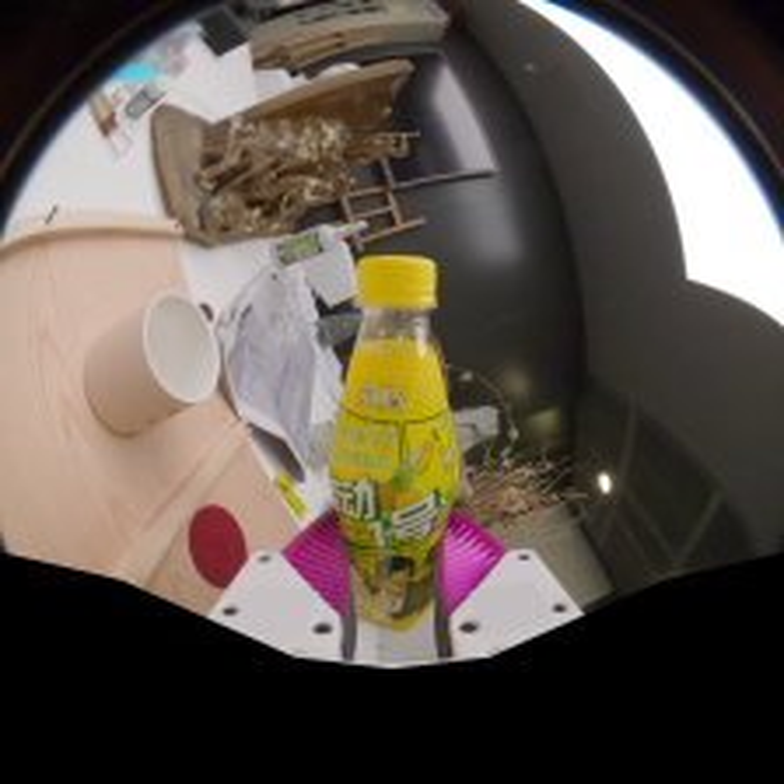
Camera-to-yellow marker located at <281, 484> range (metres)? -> 0.429
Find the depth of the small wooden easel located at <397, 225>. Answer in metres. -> 2.086
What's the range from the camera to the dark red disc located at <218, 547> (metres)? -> 0.247
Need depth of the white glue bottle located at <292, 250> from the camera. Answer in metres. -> 0.615
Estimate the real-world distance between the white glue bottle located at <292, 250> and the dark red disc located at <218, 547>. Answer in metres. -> 0.607
